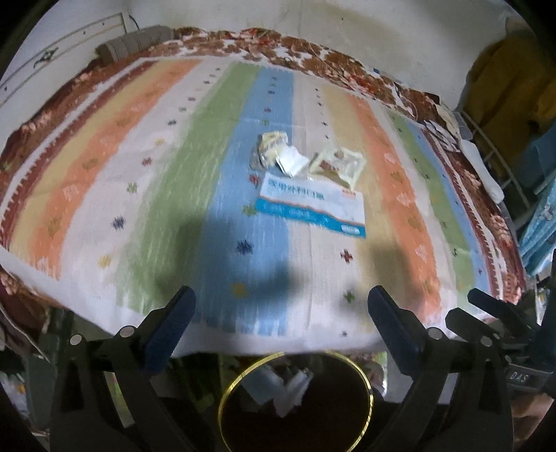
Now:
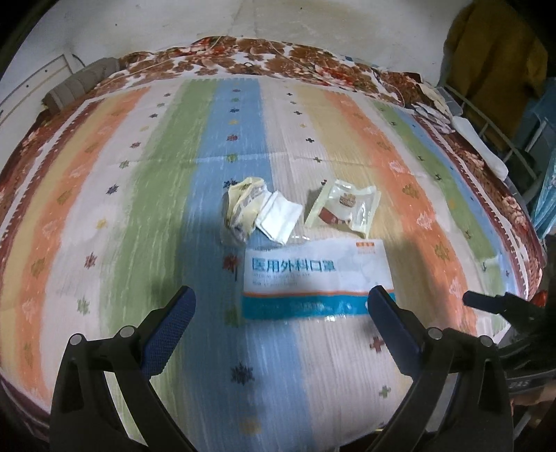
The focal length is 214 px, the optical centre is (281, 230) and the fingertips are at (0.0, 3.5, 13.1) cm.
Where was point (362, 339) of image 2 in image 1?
[335, 247]
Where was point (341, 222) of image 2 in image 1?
[332, 168]
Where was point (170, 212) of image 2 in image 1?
[217, 144]
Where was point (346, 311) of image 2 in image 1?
[326, 224]
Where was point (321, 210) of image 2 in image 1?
[321, 161]
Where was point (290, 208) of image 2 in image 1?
[300, 158]
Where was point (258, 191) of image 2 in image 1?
[281, 140]
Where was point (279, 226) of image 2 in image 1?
[291, 165]
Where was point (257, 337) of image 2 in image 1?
[261, 226]
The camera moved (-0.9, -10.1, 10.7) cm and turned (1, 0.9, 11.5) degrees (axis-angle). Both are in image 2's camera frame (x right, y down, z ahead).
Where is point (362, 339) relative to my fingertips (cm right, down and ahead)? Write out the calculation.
Match in image 1: (335, 247)
Lens distortion: too large to triangulate
Estimated depth ≈ 19.6 cm
Right of the camera ≈ 8.7 cm
Down from the camera ≈ 11.8 cm
From the fingertips = (right, down, depth) - fingertips = (8.7, 11.8, 19.6) - (0.0, 3.5, 13.1) = (8.7, 8.3, 6.5) cm
Between the fingers? no
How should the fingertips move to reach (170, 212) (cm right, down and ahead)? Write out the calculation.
Match in image 1: (217, 144)
Lens distortion: too large to triangulate
Estimated depth ≈ 24.9 cm
Right of the camera ≈ -14.2 cm
Down from the camera ≈ -2.2 cm
From the fingertips = (right, down, depth) - fingertips = (-14.2, -2.2, 24.9) - (0.0, 3.5, 13.1) = (-14.2, -5.7, 11.8) cm
Between the fingers? no
